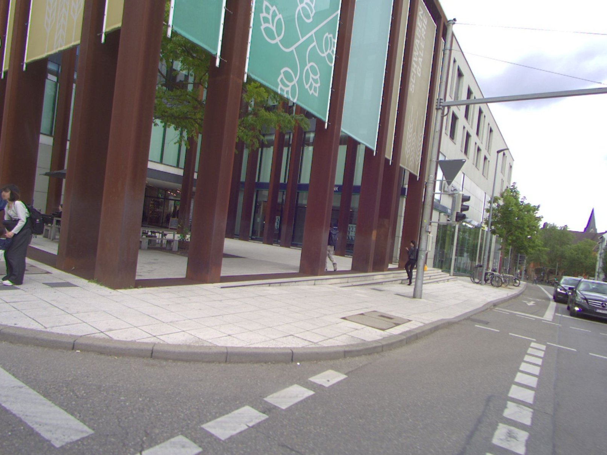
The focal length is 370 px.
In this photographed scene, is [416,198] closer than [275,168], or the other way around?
[416,198]

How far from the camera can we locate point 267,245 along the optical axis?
25.2 m

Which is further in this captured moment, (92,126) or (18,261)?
(92,126)

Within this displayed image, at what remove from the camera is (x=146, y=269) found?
8990mm

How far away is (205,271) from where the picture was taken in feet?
26.7

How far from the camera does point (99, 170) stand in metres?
8.01

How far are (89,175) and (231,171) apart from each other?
2.88 metres

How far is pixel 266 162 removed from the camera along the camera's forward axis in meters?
30.7

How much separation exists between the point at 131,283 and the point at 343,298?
185 inches

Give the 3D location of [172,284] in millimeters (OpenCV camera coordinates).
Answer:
(-2596, 1095, 7424)

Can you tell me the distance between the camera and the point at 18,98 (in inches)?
397

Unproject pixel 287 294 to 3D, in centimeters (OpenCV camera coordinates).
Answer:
(-35, 143, 827)

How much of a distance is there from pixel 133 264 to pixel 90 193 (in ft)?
7.49

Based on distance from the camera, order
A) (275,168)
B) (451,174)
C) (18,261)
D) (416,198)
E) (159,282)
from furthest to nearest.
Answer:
(275,168) → (416,198) → (451,174) → (159,282) → (18,261)

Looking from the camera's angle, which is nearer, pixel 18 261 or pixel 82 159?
pixel 18 261

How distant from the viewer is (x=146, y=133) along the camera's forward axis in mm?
6619

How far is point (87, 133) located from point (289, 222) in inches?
730

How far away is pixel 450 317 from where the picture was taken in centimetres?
891

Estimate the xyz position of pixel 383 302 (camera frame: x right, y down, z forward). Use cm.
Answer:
(203, 183, 936)

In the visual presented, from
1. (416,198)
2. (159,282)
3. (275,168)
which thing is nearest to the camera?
(159,282)

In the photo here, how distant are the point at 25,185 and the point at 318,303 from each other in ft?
28.6

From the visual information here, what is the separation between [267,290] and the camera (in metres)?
8.40

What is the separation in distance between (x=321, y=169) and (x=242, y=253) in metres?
7.14
